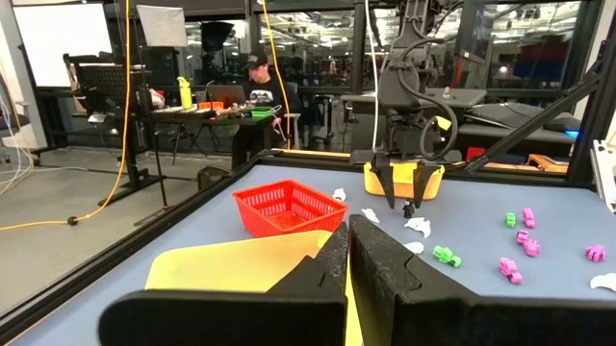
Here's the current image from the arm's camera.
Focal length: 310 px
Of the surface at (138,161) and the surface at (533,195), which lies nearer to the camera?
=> The surface at (533,195).
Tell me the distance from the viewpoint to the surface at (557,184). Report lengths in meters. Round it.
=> Approximately 0.7 meters.
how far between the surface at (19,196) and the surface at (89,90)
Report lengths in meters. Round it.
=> Approximately 1.4 meters.
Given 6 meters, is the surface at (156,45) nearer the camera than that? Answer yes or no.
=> Yes.
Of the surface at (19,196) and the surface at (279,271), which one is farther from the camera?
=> The surface at (19,196).
